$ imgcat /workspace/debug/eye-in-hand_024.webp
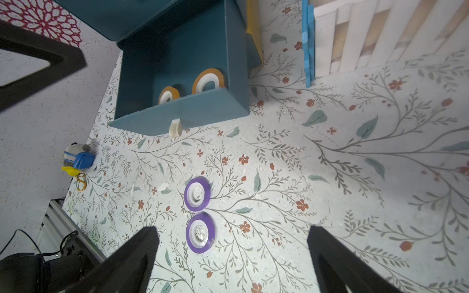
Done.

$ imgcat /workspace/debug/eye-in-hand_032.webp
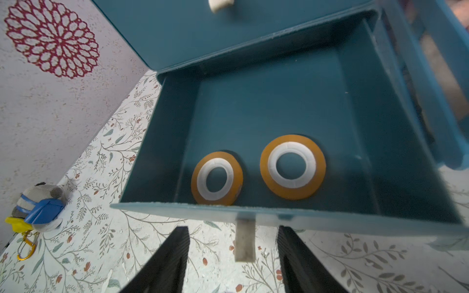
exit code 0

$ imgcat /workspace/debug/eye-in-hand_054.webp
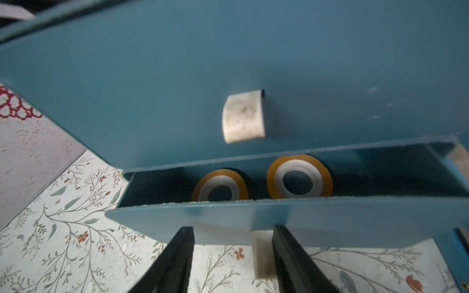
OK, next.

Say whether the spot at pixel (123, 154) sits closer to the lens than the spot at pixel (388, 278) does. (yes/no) Yes
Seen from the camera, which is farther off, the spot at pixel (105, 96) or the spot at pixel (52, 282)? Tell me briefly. The spot at pixel (52, 282) is the more distant one.
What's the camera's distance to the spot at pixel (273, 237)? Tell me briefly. Around 97 mm.
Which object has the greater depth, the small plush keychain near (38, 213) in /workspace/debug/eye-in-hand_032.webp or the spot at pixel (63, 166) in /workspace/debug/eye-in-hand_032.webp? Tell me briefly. The more distant is the spot at pixel (63, 166) in /workspace/debug/eye-in-hand_032.webp.
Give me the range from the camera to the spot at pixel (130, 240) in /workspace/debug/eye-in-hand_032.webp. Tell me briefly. Somewhere near 260 mm.
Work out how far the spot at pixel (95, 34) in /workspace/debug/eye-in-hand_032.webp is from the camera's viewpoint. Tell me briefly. 494 mm.
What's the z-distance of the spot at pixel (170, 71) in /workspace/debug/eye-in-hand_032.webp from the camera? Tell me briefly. 172 mm, roughly.
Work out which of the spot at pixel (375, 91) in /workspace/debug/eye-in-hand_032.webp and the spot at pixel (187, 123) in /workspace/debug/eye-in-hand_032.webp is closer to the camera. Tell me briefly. The spot at pixel (375, 91) in /workspace/debug/eye-in-hand_032.webp, I think.
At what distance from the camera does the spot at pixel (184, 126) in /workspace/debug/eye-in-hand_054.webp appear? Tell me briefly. 74 mm, roughly.
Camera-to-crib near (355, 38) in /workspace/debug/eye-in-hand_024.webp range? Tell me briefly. The camera is 182 mm from the crib near (355, 38) in /workspace/debug/eye-in-hand_024.webp.
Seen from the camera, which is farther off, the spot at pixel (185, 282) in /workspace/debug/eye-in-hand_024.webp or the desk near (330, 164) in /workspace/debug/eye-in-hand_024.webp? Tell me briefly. The spot at pixel (185, 282) in /workspace/debug/eye-in-hand_024.webp, it's more distant.
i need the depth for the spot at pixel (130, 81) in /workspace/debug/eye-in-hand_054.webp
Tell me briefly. 61 mm.
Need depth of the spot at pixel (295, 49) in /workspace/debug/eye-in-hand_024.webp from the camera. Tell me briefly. 278 mm, roughly.
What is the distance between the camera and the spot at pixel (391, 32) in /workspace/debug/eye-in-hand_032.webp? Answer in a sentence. The camera is 234 mm from the spot at pixel (391, 32) in /workspace/debug/eye-in-hand_032.webp.
